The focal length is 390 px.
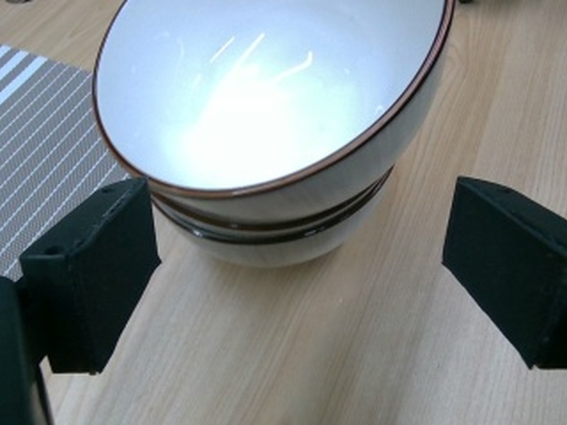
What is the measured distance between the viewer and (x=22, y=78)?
29.4 centimetres

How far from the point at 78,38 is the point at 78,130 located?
11.1 cm

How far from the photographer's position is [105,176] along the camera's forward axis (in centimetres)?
23.8

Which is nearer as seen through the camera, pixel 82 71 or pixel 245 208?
pixel 245 208

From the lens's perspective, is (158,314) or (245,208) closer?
(245,208)

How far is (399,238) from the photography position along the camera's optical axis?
0.205 meters

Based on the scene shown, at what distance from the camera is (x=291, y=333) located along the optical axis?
182 millimetres

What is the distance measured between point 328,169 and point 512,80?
0.210 m

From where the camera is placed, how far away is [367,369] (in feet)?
0.563

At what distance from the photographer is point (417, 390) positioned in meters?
0.166

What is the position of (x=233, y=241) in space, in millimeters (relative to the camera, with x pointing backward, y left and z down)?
(-146, 19, 11)

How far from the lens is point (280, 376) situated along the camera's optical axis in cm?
17.3

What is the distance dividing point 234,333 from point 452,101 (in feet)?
0.651

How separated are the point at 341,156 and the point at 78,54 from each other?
0.931 ft

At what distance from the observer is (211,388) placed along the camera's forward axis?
6.81 inches

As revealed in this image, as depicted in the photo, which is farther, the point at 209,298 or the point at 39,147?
the point at 39,147

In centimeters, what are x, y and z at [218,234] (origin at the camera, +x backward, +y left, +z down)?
(-14.4, 2.4, 0.8)
